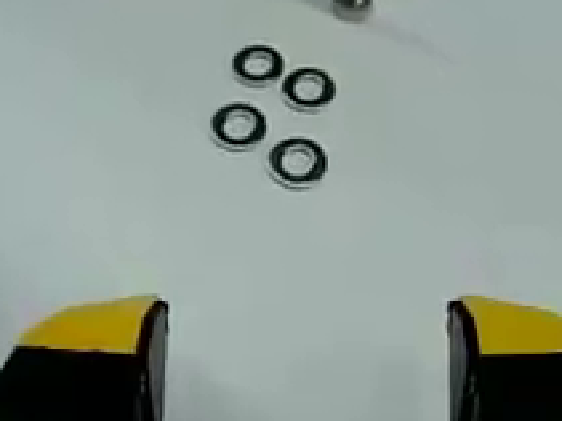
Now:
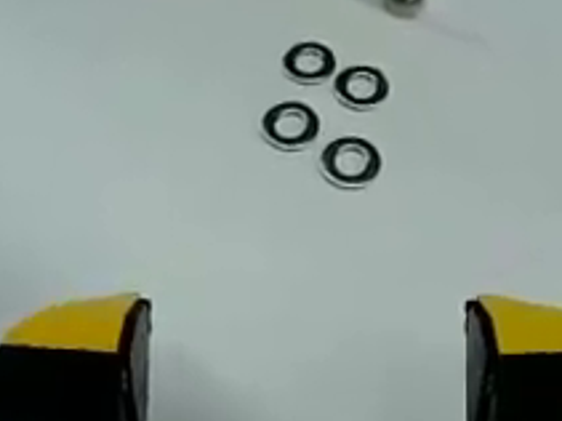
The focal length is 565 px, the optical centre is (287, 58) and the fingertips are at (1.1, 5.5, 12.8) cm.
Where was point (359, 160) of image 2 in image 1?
[306, 161]
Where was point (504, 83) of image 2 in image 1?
[453, 87]
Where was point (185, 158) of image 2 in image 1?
[137, 160]
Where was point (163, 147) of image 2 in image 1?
[116, 150]
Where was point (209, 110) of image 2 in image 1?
[162, 116]
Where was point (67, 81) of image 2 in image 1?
[23, 83]
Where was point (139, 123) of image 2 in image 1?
[93, 126]
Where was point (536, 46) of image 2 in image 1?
[486, 50]
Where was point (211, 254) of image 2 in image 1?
[165, 255]
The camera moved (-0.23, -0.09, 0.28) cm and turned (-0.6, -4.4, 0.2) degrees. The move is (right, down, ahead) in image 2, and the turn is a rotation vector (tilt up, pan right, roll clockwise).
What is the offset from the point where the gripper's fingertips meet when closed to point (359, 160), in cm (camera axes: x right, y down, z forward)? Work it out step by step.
Same point in image 1: (306, 161)
Lens distortion: small
Without the rotation = (306, 161) rotated by (0.6, 4.4, -0.2) degrees = (350, 155)
Parallax in x = 350 - 359 = -9 px, too small to triangulate
Estimated depth ~ 18.4 cm
Right of the camera = (x - centre x) * depth / focal length = (359 - 287) * 18.4 / 565 = 2.3 cm
Down from the camera = (y - centre y) * depth / focal length = (160 - 58) * 18.4 / 565 = 3.3 cm
From the fingertips = (right, down, depth) - fingertips = (2.3, 3.3, 18.4) - (1.1, 5.5, 12.8) = (1.2, -2.2, 5.6) cm
Between the fingers? no
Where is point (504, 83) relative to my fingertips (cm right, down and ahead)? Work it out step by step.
Same point in image 1: (453, 87)
Lens distortion: too large to triangulate
Estimated depth ~ 20.1 cm
Right of the camera ~ 8.2 cm
Down from the camera ~ 0.9 cm
From the fingertips = (right, down, depth) - fingertips = (8.2, 0.9, 20.1) - (1.1, 5.5, 12.8) = (7.1, -4.6, 7.3) cm
Between the fingers? no
